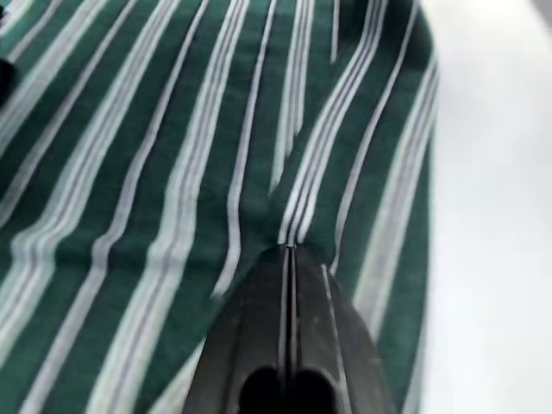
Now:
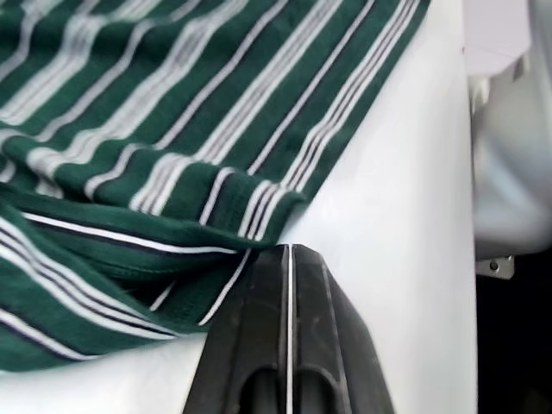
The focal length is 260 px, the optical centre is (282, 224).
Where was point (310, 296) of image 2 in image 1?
on the gripper
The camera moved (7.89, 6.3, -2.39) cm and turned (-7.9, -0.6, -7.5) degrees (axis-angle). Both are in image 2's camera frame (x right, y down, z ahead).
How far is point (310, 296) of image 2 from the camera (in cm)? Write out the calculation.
Match in image 1: it moves with the camera, so can't triangulate
Depth ≈ 6.5 cm
